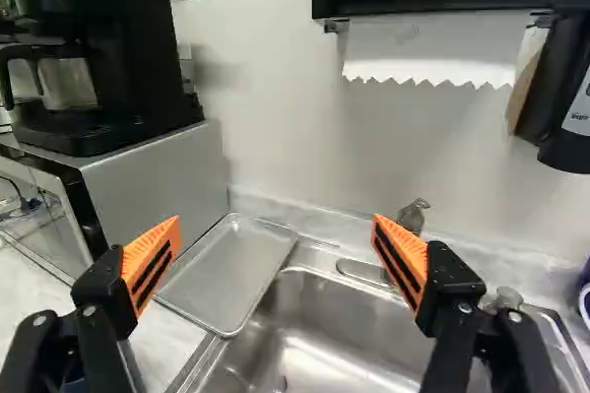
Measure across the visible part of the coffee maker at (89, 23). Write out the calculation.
Real size: about 29.5 cm
Edge pixels: (9, 45), (170, 2)
Size in pixels = sqrt((170 - 9)^2 + (45 - 2)^2) = 167 px
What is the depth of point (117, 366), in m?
0.084
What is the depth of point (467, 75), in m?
0.296
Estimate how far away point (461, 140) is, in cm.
48.8
